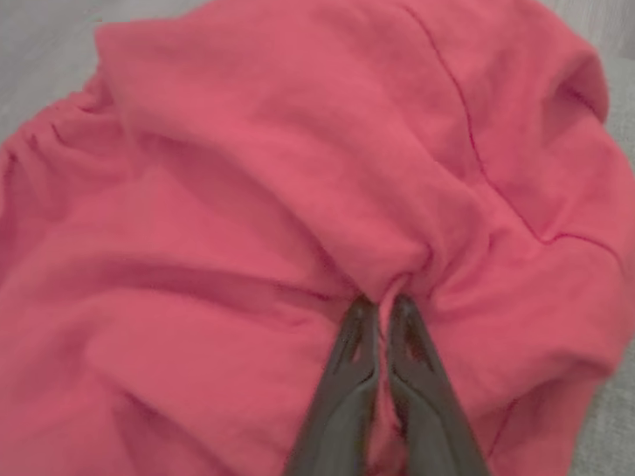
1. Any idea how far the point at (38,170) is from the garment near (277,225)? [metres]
0.087 metres
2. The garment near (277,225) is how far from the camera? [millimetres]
101 millimetres
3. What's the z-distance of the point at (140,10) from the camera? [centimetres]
80.9 centimetres
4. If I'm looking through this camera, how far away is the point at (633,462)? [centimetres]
8.8 centimetres
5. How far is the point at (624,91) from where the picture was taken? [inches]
6.1 inches
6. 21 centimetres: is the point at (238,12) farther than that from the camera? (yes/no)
no
